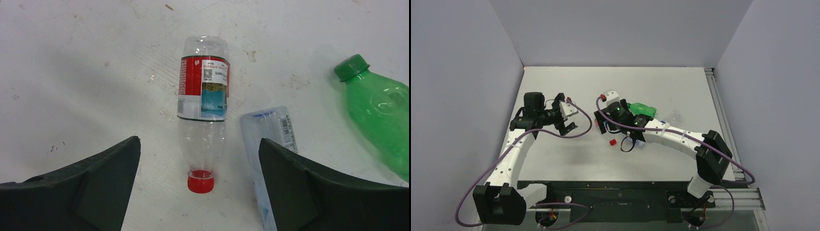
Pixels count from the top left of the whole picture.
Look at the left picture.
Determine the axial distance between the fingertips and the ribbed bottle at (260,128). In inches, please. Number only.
2.3
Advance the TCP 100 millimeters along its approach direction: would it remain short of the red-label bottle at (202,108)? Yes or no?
No.
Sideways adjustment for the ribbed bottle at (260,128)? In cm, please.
6.8 right
